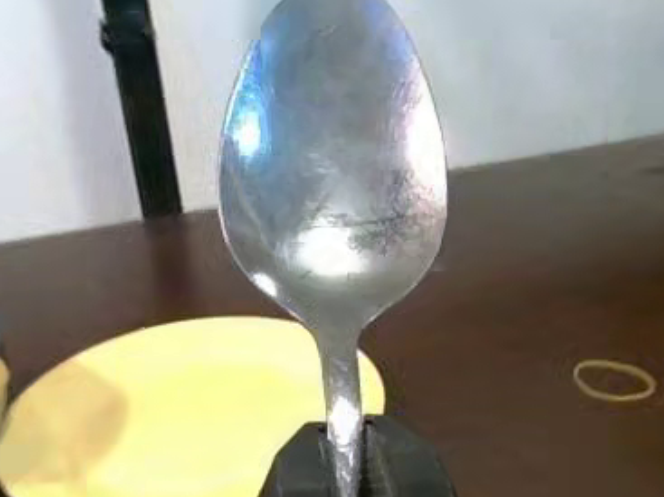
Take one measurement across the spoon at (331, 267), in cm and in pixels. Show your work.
Physical span: about 3.3 cm
Edge pixels: (239, 267), (429, 267)
Span in pixels = 429 - 239 = 190 px
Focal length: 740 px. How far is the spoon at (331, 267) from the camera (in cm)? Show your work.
Depth = focal length * physical span / span in pixels = 740 * 3.3 / 190 = 12.9 cm
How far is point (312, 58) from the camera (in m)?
0.126
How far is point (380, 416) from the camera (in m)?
0.106
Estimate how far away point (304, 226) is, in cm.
12.5
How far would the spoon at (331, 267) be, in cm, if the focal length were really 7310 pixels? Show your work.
Depth = focal length * physical span / span in pixels = 7310 * 3.3 / 190 = 127.0 cm
